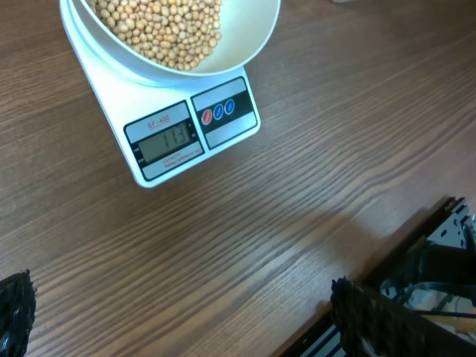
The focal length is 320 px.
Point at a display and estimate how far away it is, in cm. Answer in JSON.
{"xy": [172, 139], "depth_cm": 30.1}
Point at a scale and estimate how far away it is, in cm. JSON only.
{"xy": [178, 119], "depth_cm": 30.1}
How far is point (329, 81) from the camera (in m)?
0.41
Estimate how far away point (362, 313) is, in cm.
8.4
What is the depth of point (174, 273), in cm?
31.9
